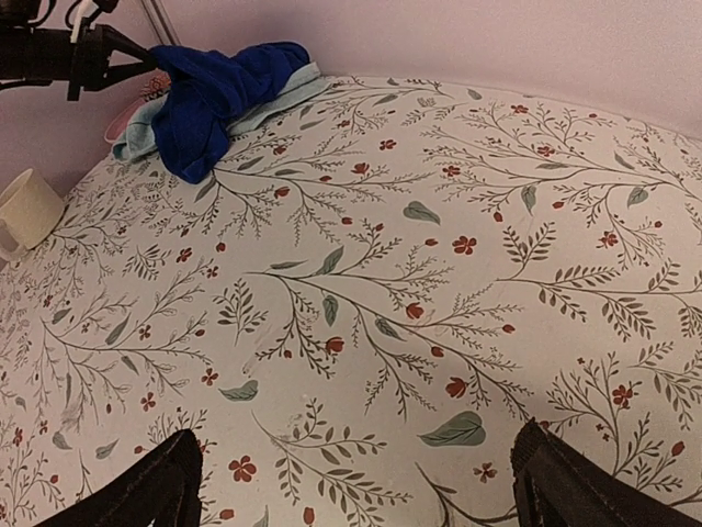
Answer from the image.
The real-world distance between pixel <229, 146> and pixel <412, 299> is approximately 30.5 cm.
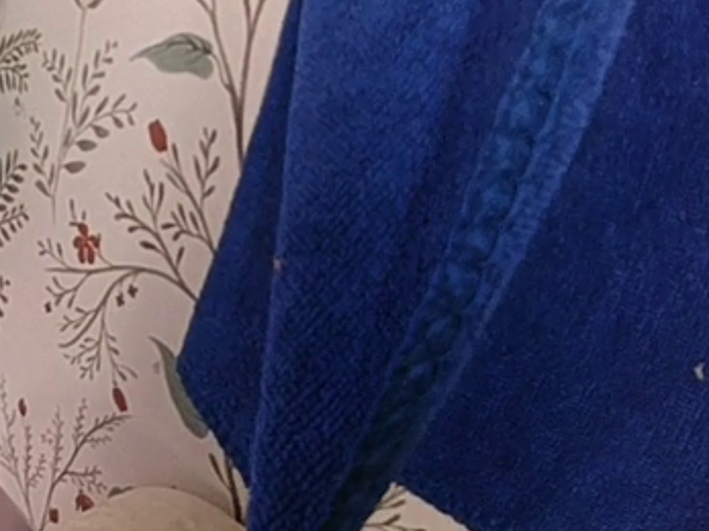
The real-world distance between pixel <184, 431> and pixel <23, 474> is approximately 10.3 cm.
